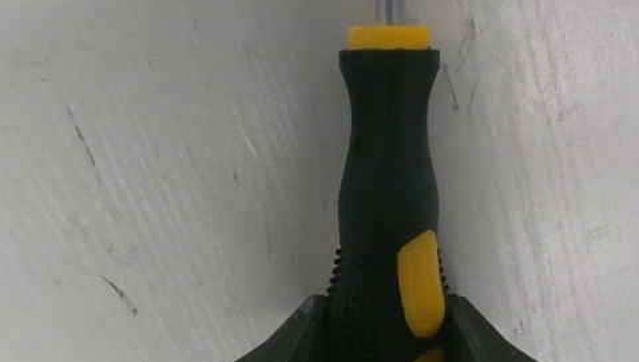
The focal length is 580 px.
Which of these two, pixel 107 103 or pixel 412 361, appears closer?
pixel 412 361

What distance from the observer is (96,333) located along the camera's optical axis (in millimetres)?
164

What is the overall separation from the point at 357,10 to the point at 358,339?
0.071 m

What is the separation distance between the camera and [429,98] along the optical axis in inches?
4.83

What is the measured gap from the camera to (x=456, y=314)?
119 mm

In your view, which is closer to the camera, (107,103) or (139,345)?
(107,103)

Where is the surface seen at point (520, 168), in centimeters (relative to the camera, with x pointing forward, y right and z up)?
(13.4, 4.8, 0.3)

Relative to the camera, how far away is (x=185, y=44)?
136mm

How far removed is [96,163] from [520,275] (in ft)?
0.356

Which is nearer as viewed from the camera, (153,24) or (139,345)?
(153,24)

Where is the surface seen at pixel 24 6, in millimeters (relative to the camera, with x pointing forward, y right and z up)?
(138, -63, 37)

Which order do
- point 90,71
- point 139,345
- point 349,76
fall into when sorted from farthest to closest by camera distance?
point 139,345, point 90,71, point 349,76

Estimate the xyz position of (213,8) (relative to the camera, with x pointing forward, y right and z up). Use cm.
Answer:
(13.3, -2.2, 3.7)

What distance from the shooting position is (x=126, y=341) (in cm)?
16.3

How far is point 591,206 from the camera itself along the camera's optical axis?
0.440ft

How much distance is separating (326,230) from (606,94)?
0.073 meters

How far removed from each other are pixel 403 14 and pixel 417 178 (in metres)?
0.036

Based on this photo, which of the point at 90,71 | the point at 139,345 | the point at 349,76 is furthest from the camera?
the point at 139,345

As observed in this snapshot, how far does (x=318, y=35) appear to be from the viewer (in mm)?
131

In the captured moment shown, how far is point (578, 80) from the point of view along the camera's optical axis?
4.96 inches

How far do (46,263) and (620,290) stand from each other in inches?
5.90

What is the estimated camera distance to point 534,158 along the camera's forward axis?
0.133 meters

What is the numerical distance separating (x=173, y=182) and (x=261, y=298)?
3.7cm
